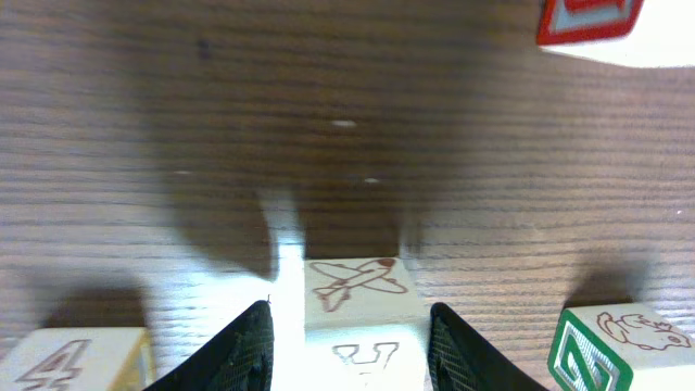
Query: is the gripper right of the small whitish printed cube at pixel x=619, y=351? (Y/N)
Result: N.
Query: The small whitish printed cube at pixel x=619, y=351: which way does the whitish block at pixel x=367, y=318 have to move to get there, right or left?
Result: right
